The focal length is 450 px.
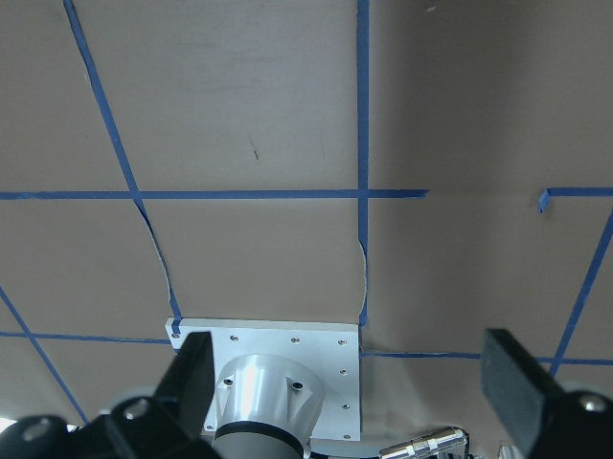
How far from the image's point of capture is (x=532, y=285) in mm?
486

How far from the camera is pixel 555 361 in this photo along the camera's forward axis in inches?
21.68

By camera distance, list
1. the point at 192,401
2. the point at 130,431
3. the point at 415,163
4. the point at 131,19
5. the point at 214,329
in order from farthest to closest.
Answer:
the point at 214,329, the point at 415,163, the point at 131,19, the point at 192,401, the point at 130,431

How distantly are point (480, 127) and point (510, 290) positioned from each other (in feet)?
0.659

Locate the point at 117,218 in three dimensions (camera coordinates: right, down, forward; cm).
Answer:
(-21.7, -1.1, 49.2)

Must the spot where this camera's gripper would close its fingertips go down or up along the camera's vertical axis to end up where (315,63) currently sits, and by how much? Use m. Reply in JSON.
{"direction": "up", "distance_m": 0.175}

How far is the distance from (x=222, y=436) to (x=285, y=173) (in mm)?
339

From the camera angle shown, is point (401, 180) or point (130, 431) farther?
point (401, 180)

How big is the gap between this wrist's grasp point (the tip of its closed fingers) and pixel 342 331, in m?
0.394

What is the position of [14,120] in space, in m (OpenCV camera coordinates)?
(-0.291, -0.105, 0.433)

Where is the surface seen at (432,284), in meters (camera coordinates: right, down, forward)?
(0.132, 0.063, 0.499)

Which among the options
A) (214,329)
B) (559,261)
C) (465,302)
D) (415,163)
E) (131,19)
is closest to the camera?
(131,19)

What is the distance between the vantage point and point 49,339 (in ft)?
2.095

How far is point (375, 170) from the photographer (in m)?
0.424

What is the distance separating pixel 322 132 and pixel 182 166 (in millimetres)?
145

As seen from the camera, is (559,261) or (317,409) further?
(317,409)

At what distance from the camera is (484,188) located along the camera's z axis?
42.3 centimetres

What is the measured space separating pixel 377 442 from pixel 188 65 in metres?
0.608

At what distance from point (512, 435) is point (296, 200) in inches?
13.81

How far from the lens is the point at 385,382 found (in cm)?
61.0

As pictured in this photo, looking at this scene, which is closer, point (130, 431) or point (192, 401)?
point (130, 431)

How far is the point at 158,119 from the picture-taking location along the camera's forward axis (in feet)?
1.363

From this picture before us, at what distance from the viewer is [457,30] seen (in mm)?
345

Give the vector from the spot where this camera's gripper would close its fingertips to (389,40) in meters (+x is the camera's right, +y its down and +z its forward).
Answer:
(0.048, -0.188, 0.195)

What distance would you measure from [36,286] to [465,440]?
0.627m

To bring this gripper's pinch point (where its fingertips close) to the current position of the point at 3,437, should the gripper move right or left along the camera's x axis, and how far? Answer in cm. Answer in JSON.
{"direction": "left", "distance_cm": 7.5}

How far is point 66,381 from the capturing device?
697 millimetres
